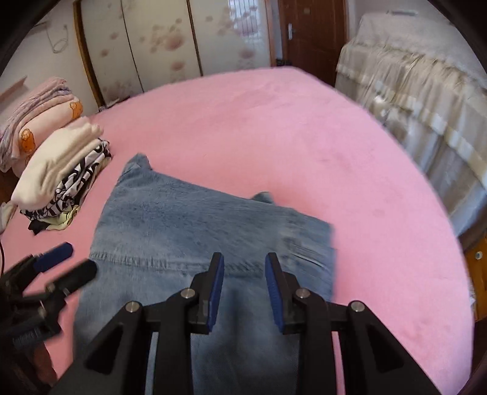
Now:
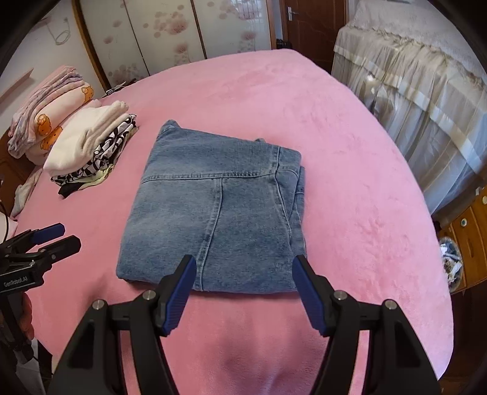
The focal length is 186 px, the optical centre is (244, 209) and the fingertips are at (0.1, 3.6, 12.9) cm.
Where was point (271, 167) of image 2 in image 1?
[283, 250]
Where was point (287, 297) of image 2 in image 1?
out of view
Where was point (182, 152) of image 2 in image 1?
[140, 214]
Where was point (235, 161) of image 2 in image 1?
[222, 239]
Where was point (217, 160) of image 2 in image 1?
[192, 235]
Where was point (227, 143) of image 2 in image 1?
[209, 205]
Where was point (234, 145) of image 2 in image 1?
[222, 210]
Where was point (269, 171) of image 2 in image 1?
[281, 261]
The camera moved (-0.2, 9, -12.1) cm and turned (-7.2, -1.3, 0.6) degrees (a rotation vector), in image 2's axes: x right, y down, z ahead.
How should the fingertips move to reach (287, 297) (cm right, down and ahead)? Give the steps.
In image 1: out of view, so can't triangulate
Depth ~ 20.9 cm
Right of the camera ~ 5.4 cm
Down from the camera ~ 10.9 cm
From the fingertips = (right, down, depth) - fingertips = (5.4, 10.9, 20.9) - (0.1, 3.6, 12.9) = (5.3, 7.3, 8.0) cm
If I closed now, would that point be between the fingertips? no
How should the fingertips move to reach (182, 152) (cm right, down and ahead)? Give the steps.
In image 1: (140, 214)
Lens distortion: too large to triangulate
Depth ~ 32.2 cm
Right of the camera ~ -11.6 cm
Down from the camera ~ -10.7 cm
From the fingertips = (right, down, depth) - fingertips = (-11.6, -10.7, 32.2) - (0.1, 3.6, 12.9) = (-11.7, -14.3, 19.3) cm
If I closed now, would that point be between the fingertips? no
